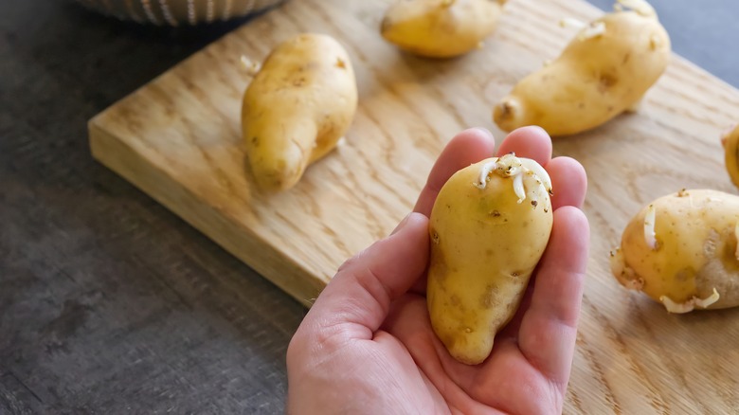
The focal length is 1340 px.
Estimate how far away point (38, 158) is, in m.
0.614
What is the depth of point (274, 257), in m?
0.552
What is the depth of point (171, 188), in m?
0.582
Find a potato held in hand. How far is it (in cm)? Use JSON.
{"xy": [484, 249], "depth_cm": 46.3}
